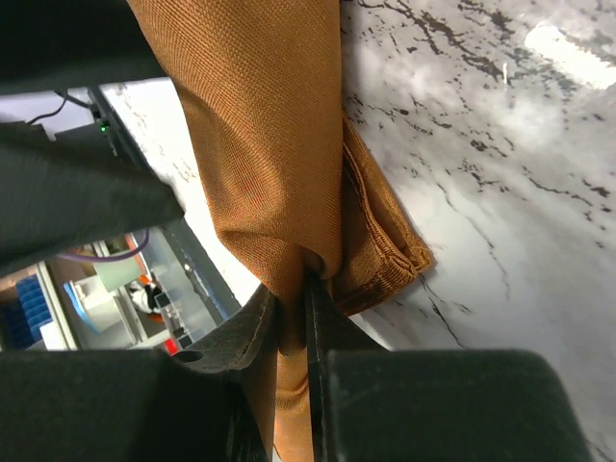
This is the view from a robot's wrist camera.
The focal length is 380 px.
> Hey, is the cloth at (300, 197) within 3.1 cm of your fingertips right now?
No.
